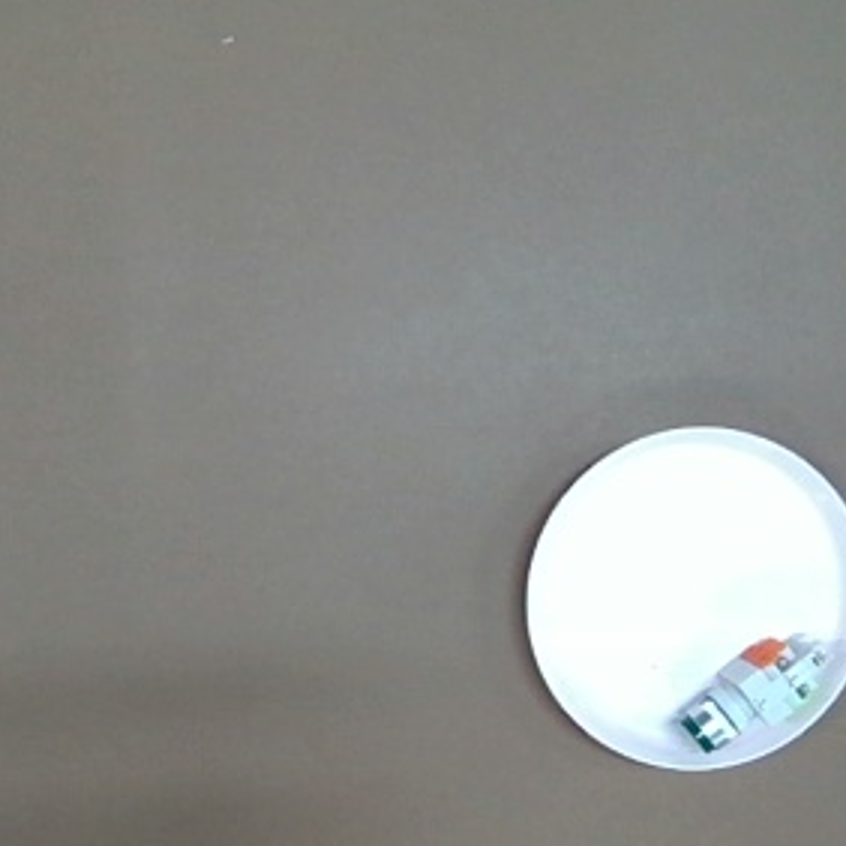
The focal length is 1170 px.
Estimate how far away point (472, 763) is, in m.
0.648
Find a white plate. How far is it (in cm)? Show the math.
Location: (697, 544)
Opposite edges: (699, 430), (699, 769)
Size in pixels = 769 - 430 = 339 px
Actual size: about 18.3 cm
Distance = focal length * actual size / size in pixels = 1170 * 18.3 / 339 = 63.2 cm
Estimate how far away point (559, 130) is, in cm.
61.5
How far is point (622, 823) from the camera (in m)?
0.651
